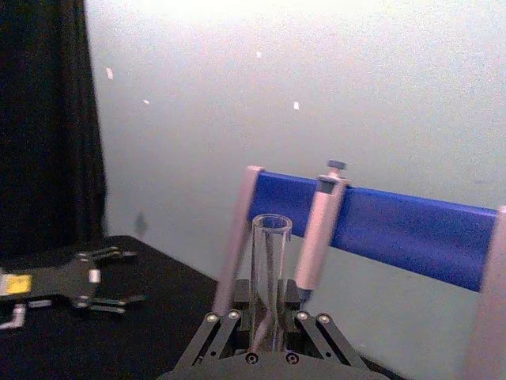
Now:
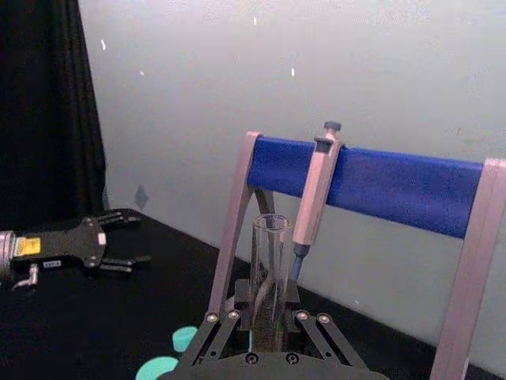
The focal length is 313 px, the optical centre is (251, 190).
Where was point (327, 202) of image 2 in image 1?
[331, 243]
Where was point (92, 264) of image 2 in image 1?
[81, 305]
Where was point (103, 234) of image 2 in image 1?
[95, 271]
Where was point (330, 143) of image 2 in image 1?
[334, 183]
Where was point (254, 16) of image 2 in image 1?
[259, 51]
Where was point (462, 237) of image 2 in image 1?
[476, 289]
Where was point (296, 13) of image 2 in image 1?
[300, 50]
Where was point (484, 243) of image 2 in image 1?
[501, 297]
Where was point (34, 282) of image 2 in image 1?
[19, 324]
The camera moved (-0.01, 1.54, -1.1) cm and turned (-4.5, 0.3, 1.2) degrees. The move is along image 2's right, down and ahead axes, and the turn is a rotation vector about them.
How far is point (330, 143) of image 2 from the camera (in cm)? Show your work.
Same point in image 1: (334, 183)
Lens distortion: small
Without the rotation = (334, 183) rotated by (4.5, -0.3, -1.2) degrees = (332, 157)
Parallax in y = 157 - 143 = 14 px
Pixels from centre = 157 - 190 = -33 px
Depth = (focal length * move down - pixels from centre * move ahead) / parallax = (313 * 1.54 - (-33) * (-1.1)) / 14 = (482.02 - 36.3) / 14 = 445.72 / 14 = 31.8 cm
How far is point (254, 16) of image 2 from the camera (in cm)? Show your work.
Same point in image 1: (259, 51)
Lens distortion: small
Without the rotation = (259, 51) rotated by (4.5, -0.3, -1.2) degrees = (254, 20)
Parallax in y = 20 - 16 = 4 px, too small to triangulate
Depth: about 52.2 cm
